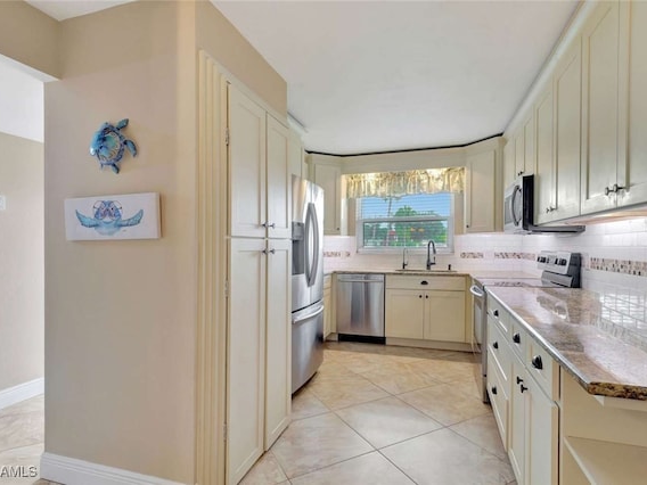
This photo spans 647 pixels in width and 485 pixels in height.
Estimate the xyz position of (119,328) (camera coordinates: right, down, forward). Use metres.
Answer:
(-1.01, 0.42, 1.70)

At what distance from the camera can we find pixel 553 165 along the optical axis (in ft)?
6.84

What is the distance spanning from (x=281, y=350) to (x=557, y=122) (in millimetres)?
2190

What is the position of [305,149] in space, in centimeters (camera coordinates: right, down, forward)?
(-23, -119, 441)

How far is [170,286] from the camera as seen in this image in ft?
5.27

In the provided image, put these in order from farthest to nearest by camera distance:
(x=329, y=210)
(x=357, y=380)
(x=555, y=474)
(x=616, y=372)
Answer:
1. (x=329, y=210)
2. (x=357, y=380)
3. (x=555, y=474)
4. (x=616, y=372)

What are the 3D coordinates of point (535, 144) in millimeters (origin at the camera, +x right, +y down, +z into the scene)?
(1518, -704, 2464)

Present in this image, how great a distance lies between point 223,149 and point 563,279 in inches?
97.9

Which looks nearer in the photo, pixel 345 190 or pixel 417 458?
pixel 417 458

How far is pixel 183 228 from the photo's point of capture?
1587 millimetres

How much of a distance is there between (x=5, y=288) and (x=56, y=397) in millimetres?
1450

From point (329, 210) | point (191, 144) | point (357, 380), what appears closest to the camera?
point (191, 144)

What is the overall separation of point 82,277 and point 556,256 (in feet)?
10.5

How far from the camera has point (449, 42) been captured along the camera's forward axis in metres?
2.03

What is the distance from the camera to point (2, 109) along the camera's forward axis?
2.45 m

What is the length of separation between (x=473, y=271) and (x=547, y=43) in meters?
2.71

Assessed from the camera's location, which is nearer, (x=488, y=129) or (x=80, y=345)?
(x=80, y=345)

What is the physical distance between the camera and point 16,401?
8.83 ft

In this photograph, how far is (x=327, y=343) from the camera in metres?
4.37

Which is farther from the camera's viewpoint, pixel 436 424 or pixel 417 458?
pixel 436 424

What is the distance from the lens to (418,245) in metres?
4.68

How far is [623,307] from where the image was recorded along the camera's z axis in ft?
5.62

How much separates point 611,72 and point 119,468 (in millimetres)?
2859
